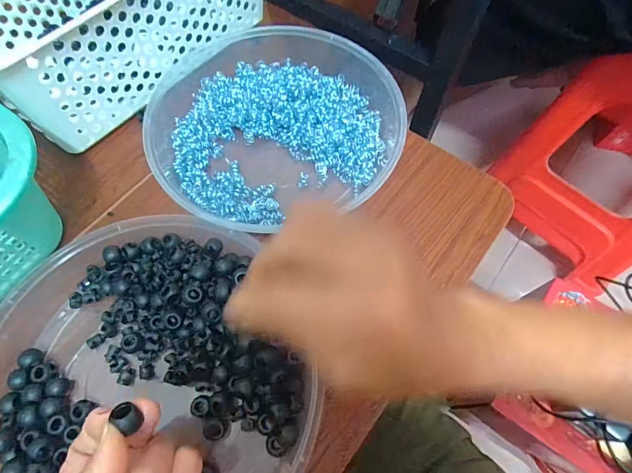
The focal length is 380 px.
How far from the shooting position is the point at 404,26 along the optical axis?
1.543 ft

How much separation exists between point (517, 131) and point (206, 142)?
0.965m

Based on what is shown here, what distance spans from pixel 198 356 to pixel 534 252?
0.882m

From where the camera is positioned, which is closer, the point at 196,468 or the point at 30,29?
the point at 196,468

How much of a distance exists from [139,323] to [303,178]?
0.605 feet

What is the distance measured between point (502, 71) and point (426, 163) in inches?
31.25

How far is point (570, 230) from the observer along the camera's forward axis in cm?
79.4

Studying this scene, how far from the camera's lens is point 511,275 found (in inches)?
34.48

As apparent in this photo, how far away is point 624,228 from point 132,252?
2.723 ft

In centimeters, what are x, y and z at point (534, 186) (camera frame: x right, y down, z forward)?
(45.3, -10.3, 80.7)

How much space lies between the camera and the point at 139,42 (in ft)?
1.133

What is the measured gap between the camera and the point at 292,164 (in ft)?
1.198

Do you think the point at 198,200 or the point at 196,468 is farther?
the point at 198,200

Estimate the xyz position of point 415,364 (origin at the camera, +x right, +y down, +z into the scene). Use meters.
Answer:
(0.041, 0.054, 0.158)

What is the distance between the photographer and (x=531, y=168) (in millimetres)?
795

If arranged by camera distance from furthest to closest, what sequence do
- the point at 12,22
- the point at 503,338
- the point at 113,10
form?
the point at 12,22 → the point at 113,10 → the point at 503,338

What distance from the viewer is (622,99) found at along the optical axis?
0.623 metres

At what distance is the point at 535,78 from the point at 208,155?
88.5cm

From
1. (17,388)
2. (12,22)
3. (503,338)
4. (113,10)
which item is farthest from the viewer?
(12,22)

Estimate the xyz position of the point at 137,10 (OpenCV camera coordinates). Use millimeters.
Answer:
(-152, -192, 324)

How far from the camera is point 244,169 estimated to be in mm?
360

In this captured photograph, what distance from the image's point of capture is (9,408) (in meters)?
0.252
